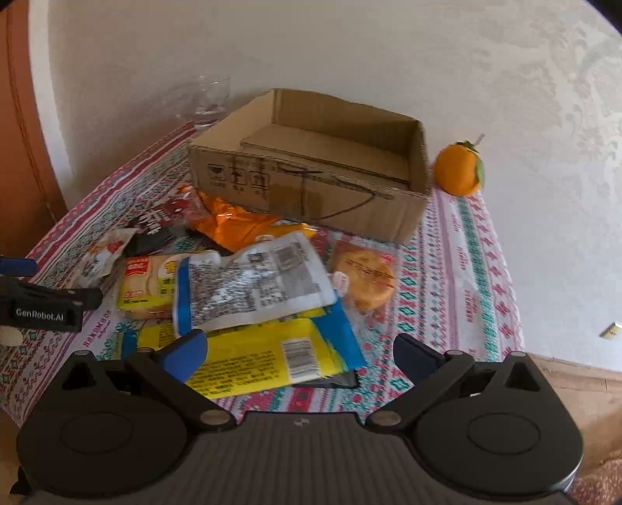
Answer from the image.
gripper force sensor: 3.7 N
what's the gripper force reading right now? The gripper force sensor reads 3.7 N.
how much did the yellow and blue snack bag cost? Can't tell, the photo doesn't show what the bag cost.
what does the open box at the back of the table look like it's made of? It looks like brown corrugated cardboard.
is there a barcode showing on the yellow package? Yes, there's a barcode on its yellow side.
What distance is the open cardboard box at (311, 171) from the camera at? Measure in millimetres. About 248 mm.
